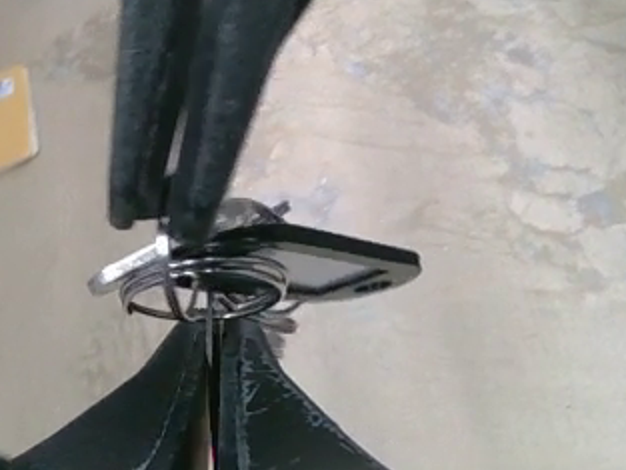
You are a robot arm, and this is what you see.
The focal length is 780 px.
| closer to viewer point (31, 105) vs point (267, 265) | Point (267, 265). |
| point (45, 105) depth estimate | 622 millimeters. |
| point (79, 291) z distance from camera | 523 millimeters. |
